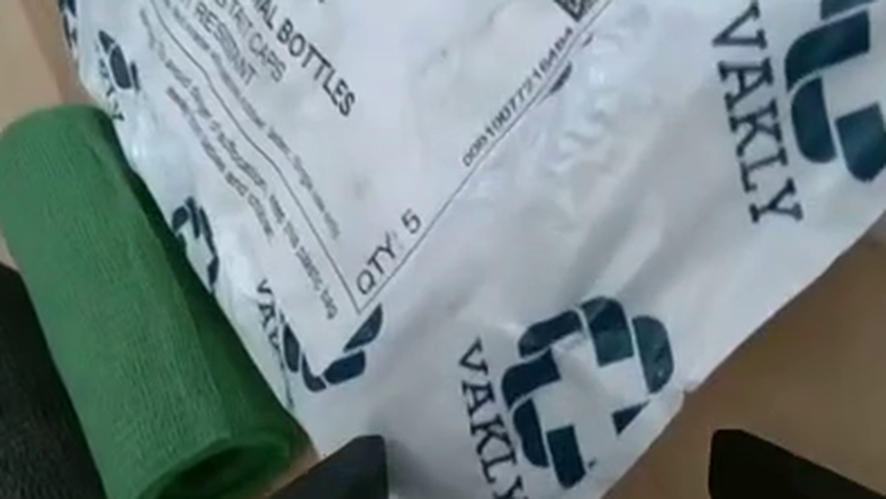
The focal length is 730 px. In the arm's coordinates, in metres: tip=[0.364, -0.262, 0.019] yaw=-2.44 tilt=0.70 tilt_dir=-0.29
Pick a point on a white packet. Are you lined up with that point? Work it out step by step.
White packet: at (518, 140)
Spot straight below the gripper: (543, 455)
Gap right in the picture ≈ 0.006 m, after correcting for the viewing angle (in raw pixels, the point is left of the landing spot)
Gap up in the picture ≈ 0.040 m
Picture right, in the arm's axes = (cos(yaw), sin(yaw)) = (cos(-2.44), sin(-2.44)) = (-0.764, -0.645)
Picture up, in the arm's axes = (-sin(yaw), cos(yaw)) = (0.645, -0.764)
Move = gap right × picture right + gap up × picture up = 0.006 × (-0.764, -0.645) + 0.040 × (0.645, -0.764) = (0.021, -0.034) m
Target = tip + move = (0.364, -0.262) + (0.021, -0.034) = (0.385, -0.296) m
Distance to move = √(0.021² + (-0.034)²) = 0.040 m
Lined up (within 0.02 m)? 0.040 ≥ 0.02, so no
